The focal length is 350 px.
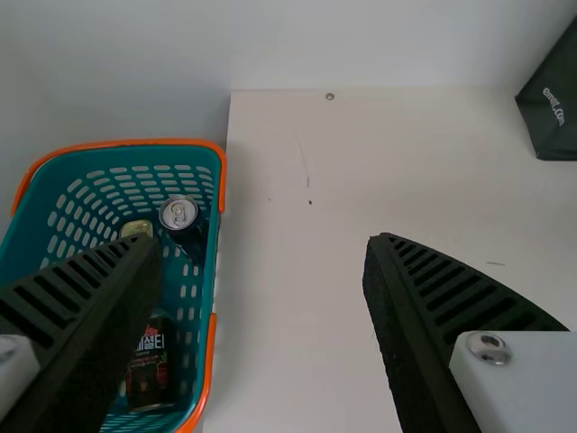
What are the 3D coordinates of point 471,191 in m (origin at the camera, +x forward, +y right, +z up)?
(0.510, 0.266, 0.028)

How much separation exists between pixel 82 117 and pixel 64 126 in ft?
0.121

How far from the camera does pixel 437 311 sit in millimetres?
81

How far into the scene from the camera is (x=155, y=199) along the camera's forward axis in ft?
2.019

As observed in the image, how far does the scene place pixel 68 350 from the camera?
0.070m

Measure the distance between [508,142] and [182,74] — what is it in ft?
1.757

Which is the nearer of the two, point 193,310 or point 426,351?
point 426,351

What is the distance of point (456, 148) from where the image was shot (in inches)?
21.52

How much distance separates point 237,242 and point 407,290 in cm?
40.6

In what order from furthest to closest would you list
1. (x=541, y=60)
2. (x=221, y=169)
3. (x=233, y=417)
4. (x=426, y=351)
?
1. (x=541, y=60)
2. (x=221, y=169)
3. (x=233, y=417)
4. (x=426, y=351)

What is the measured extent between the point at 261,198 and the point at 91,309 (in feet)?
1.425

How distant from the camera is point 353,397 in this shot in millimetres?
392

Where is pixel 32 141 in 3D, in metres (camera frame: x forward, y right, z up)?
(0.581, -0.428, 0.116)

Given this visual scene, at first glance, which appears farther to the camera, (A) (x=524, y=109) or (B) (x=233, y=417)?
(A) (x=524, y=109)

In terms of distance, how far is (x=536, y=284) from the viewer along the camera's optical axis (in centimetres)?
44.5

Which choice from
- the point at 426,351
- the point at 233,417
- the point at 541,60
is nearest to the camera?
the point at 426,351

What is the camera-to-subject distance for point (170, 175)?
56.2cm

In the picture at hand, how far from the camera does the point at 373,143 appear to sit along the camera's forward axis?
0.554 metres

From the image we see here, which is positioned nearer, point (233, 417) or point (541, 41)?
point (233, 417)

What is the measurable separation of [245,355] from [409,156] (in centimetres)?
37.1

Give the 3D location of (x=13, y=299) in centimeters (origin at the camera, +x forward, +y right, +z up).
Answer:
(8.0, -6.3, -2.0)

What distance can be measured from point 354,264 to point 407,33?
35.5cm

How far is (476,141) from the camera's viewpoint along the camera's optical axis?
552 millimetres
